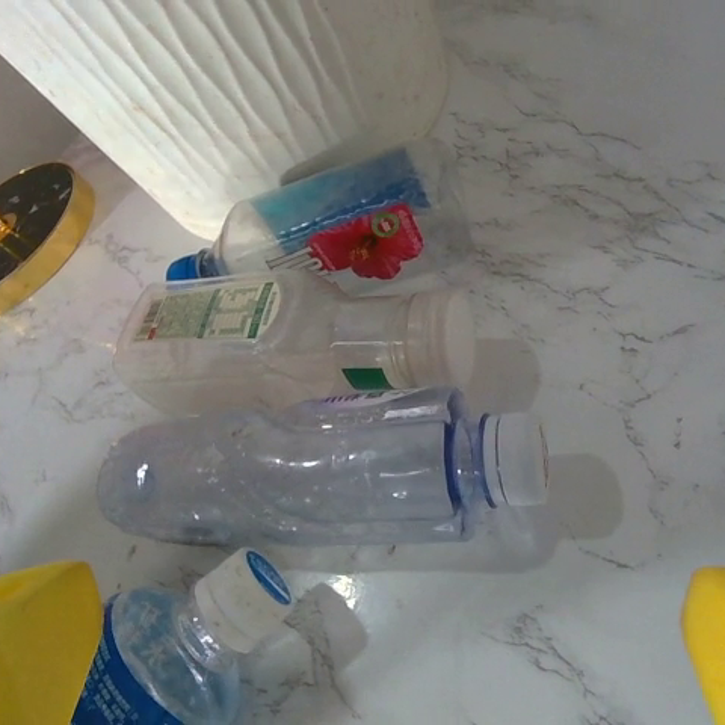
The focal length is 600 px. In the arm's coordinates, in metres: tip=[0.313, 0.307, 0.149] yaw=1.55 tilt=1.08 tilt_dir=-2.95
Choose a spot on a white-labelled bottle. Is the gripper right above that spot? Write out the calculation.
White-labelled bottle: at (281, 342)
Going straight down, the gripper lands at: (541, 694)
Error right in the image ≈ -0.079 m
Error up in the image ≈ 0.124 m
Image right, in the arm's axes = (cos(yaw), sin(yaw)) = (cos(1.55), sin(1.55)) = (0.021, 1.000)
Image up, in the arm's axes = (-sin(yaw), cos(yaw)) = (-1.000, 0.021)
Move = error right · image right + error up · image up = -0.079 · (0.021, 1.000) + 0.124 · (-1.000, 0.021) = (-0.126, -0.076) m
Goal = tip + move = (0.313, 0.307) + (-0.126, -0.076) = (0.187, 0.231) m
Distance to move = √((-0.126)² + (-0.076)²) = 0.147 m
Lined up (within 0.02 m)? 0.147 ≥ 0.02, so no
